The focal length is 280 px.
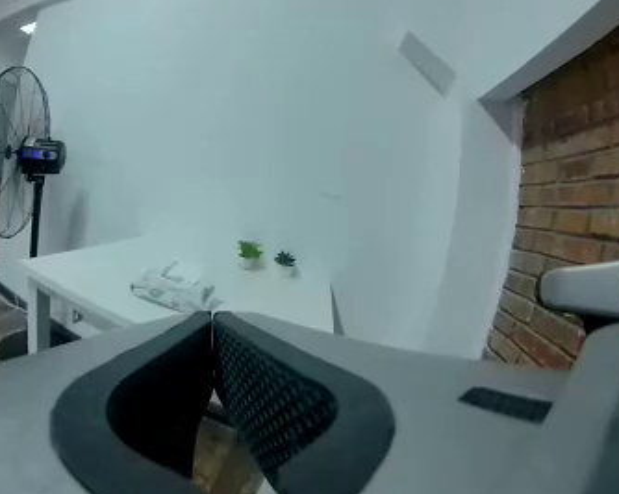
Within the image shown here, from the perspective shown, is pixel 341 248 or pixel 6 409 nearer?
pixel 6 409

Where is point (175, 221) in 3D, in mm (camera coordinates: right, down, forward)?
(-529, -90, 1035)

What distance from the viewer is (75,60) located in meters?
0.909

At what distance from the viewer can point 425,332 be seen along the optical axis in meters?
1.032

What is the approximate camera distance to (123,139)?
98.4 cm

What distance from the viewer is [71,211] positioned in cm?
105.4

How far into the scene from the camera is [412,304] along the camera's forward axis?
1.042 meters

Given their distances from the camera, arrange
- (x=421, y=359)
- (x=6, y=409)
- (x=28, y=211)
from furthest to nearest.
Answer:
(x=28, y=211)
(x=421, y=359)
(x=6, y=409)

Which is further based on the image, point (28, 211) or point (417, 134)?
point (28, 211)

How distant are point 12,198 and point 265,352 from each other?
2.021 metres

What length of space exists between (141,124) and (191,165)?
32.4 cm

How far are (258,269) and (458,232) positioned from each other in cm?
65.1

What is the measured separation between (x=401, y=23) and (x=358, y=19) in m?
0.163

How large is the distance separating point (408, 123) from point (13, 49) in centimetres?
298.5

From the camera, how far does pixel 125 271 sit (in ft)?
2.202

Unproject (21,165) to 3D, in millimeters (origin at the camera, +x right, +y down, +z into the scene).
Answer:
(-1116, -270, 685)

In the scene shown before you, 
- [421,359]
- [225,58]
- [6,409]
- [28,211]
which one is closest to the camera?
[6,409]

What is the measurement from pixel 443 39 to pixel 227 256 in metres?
1.064

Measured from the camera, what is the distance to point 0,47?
1.066m

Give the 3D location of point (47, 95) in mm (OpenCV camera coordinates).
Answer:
(-1438, -820, 948)

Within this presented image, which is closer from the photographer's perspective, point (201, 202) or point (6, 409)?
point (6, 409)

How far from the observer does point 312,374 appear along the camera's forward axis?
72mm

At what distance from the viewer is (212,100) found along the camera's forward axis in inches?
37.31
